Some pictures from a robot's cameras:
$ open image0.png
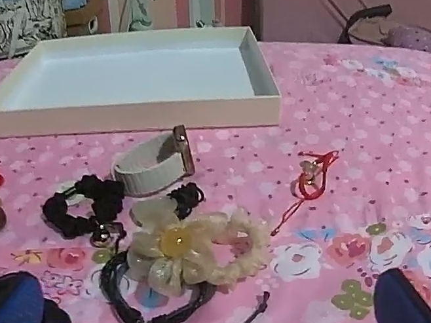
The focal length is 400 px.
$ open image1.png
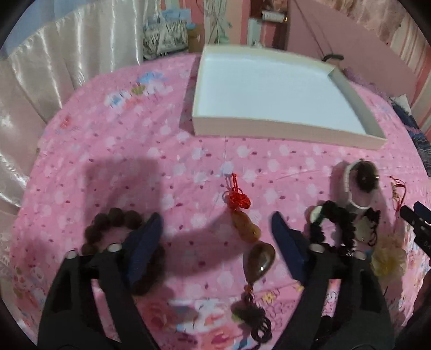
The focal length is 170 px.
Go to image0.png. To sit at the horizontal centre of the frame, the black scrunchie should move right.
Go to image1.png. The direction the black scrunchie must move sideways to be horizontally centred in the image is left.
